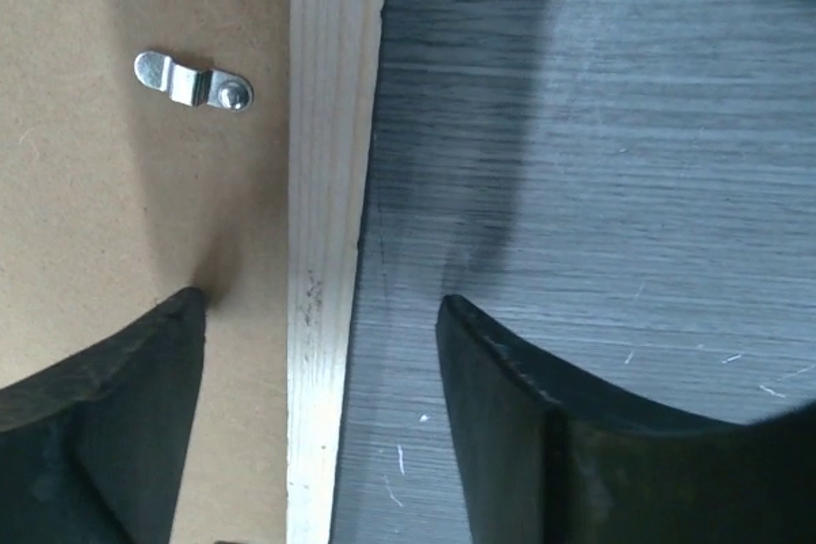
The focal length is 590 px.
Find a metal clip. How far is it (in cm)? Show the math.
Position in the image: (217, 88)
Edge pixels: (134, 67), (251, 101)
Apparent size = √((251 − 134)² + (101 − 67)²) = 122 px
Actual size ≈ 2.4 cm
Depth = focal length × actual size ÷ apparent size = 590 × 2.4 ÷ 122 = 11.6 cm
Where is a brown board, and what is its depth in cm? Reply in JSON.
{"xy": [6, 197], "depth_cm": 14.1}
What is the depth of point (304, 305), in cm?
14.7
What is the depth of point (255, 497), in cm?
20.9
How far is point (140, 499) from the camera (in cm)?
9.9
